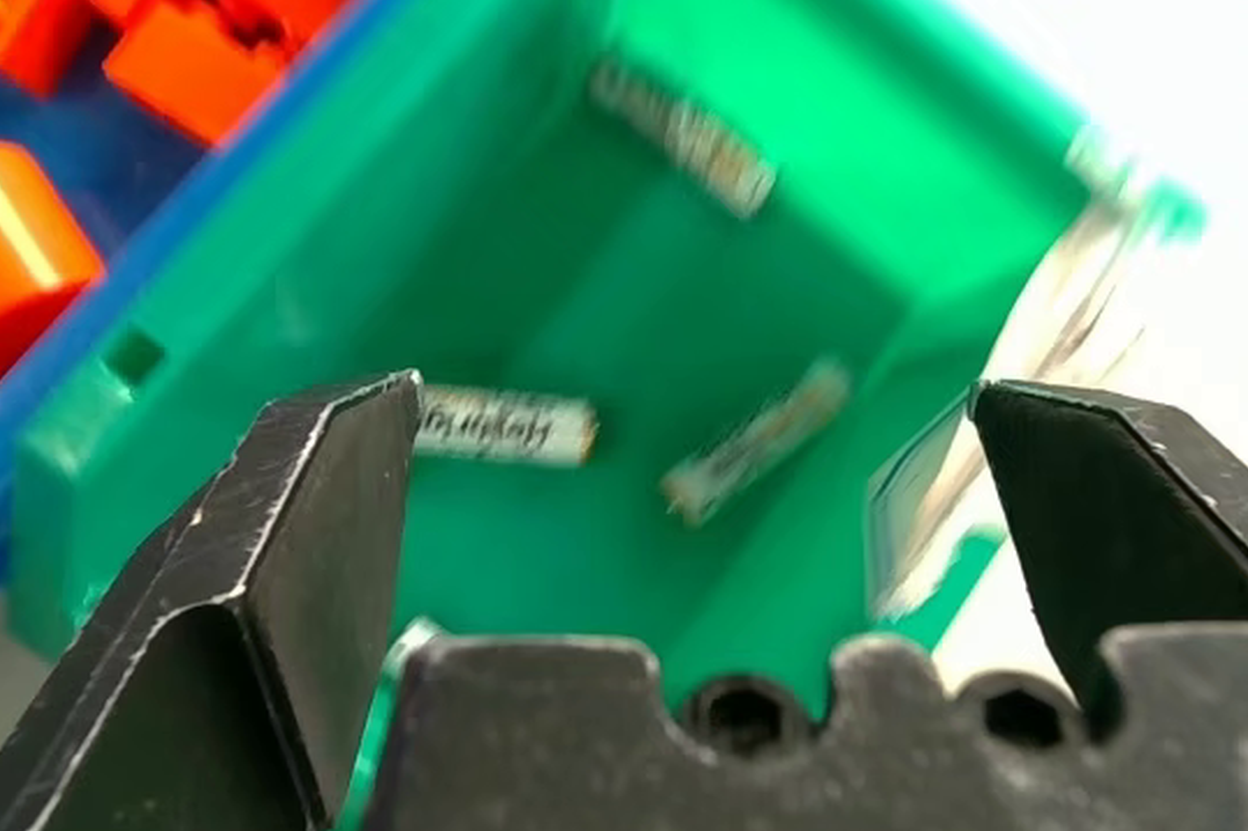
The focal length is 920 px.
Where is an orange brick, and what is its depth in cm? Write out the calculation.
Location: (174, 61)
Opposite edges: (163, 115), (221, 23)
Apparent span = √((221 − 163)² + (115 − 23)²) = 109 px
Actual span ≈ 2.1 cm
Distance from the camera = focal length × actual span / apparent span = 920 × 2.1 / 109 = 17.7 cm
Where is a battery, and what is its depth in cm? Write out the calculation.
Location: (700, 482)
Opposite edges: (673, 507), (845, 371)
Apparent span = √((845 − 673)² + (507 − 371)²) = 219 px
Actual span ≈ 5.0 cm
Distance from the camera = focal length × actual span / apparent span = 920 × 5.0 / 219 = 21.0 cm
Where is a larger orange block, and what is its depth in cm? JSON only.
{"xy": [10, 8], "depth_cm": 16.9}
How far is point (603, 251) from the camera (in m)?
0.204
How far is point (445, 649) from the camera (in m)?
0.053
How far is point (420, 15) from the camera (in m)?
0.132
